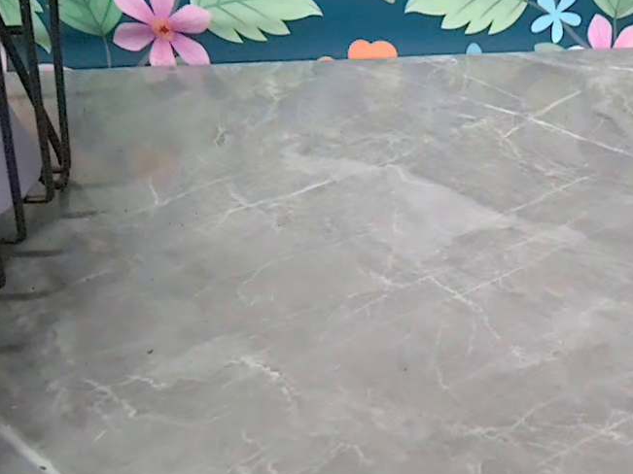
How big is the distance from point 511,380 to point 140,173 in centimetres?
22.0

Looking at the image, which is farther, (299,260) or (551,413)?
(299,260)

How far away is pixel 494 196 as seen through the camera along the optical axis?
304 mm

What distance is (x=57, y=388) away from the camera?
10.37 inches

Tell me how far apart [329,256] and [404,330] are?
0.182 feet

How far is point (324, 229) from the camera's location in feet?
1.01

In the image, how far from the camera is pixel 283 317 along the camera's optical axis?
0.27 meters

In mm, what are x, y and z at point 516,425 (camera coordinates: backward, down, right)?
(-207, 59, 67)

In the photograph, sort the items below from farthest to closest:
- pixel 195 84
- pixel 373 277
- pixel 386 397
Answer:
1. pixel 195 84
2. pixel 373 277
3. pixel 386 397

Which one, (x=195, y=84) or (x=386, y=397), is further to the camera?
(x=195, y=84)

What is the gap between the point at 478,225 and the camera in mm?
290

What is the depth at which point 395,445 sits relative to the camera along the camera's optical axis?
21.2 centimetres

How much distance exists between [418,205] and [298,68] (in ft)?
0.51

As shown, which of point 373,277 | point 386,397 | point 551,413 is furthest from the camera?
point 373,277

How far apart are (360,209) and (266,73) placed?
150mm

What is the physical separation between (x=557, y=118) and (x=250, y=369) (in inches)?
8.27

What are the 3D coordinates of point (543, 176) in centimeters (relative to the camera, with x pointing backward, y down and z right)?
(-31.1, -2.9, 11.1)

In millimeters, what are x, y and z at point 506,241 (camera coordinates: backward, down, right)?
(-279, 1, 83)

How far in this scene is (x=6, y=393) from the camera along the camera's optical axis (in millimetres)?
266

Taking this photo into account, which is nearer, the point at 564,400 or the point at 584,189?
the point at 564,400

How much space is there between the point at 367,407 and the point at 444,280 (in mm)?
67

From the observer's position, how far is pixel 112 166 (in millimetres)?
374

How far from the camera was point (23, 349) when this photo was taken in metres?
0.28
